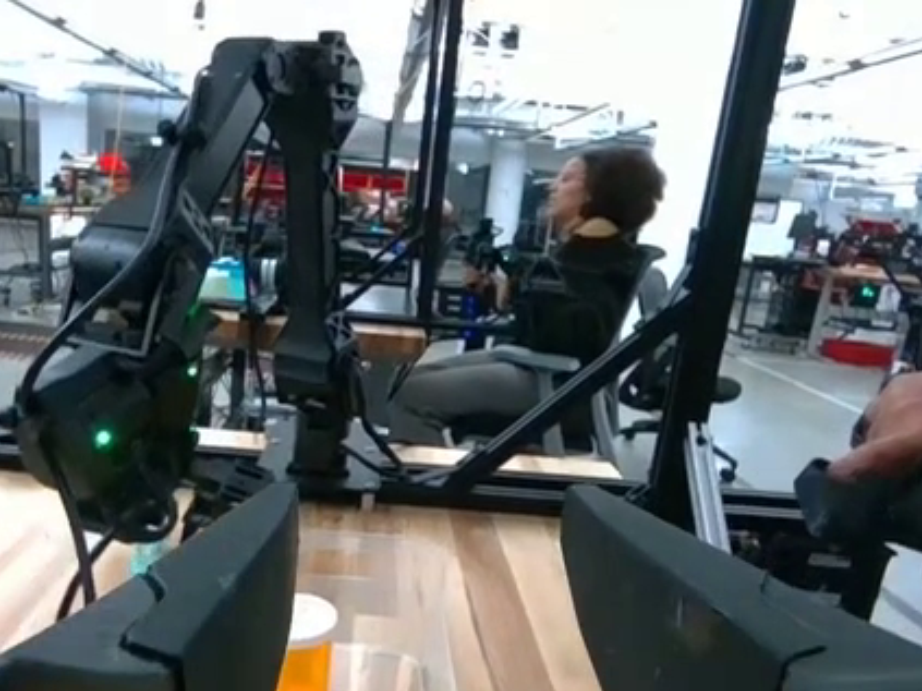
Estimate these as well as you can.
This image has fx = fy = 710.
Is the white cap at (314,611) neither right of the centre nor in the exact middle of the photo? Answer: yes
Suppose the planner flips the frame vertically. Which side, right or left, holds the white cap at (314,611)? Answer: left
